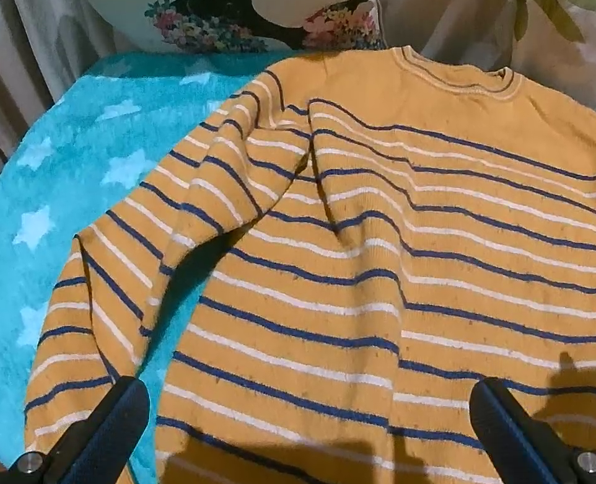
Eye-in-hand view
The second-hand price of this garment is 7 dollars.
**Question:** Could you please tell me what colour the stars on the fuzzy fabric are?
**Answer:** The stars are white or very pale blue.

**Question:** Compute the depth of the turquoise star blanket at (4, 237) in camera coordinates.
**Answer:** Looks like 304 mm.

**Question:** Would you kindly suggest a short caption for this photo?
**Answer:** Striped sweater laid on a starry blanket

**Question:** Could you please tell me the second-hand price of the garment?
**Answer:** 7 dollars

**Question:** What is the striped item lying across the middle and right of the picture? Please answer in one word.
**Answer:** Sweater

